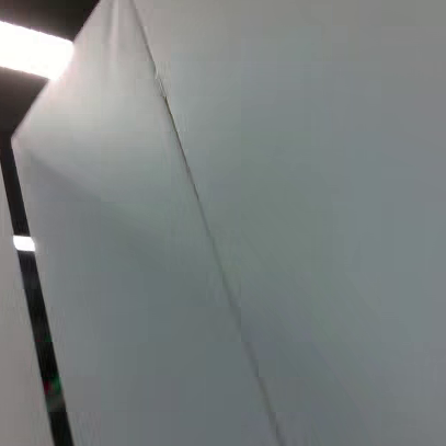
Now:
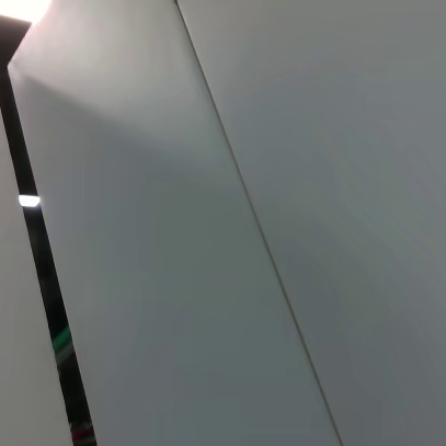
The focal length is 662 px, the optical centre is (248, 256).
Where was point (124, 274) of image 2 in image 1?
[110, 339]
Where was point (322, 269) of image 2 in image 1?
[285, 354]
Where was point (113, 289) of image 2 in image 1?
[99, 352]
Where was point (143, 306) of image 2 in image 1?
[126, 371]
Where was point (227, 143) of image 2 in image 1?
[206, 231]
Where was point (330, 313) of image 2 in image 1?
[290, 396]
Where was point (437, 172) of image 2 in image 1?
[382, 281]
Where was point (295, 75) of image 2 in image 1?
[266, 179]
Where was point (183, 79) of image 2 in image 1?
[170, 169]
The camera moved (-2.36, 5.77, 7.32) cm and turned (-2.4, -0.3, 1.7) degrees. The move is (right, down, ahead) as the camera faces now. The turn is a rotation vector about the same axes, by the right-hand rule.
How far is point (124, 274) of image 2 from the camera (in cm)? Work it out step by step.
In image 1: (110, 339)
Lens distortion: small
With the camera's turn undone = (110, 339) rotated by (2.4, 0.3, -1.7) degrees = (116, 315)
Parallax in y = 315 − 274 = 41 px
Pixels from centre = 315 − 256 = 59 px
Depth = (focal length × move down − pixels from centre × move ahead) / parallax = (662 × 5.77 − 59 × 7.32) / 41 = (3819.74 − 431.88) / 41 = 3387.86 / 41 = 82.6 cm
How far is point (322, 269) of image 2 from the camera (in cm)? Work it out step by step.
In image 1: (285, 354)
Lens distortion: small
With the camera's turn undone = (285, 354) rotated by (2.4, 0.3, -1.7) degrees = (291, 325)
Parallax in y = 325 − 269 = 56 px
Pixels from centre = 325 − 256 = 69 px
Depth = (focal length × move down − pixels from centre × move ahead) / parallax = (662 × 5.77 − 69 × 7.32) / 56 = (3819.74 − 505.08) / 56 = 3314.66 / 56 = 59.2 cm
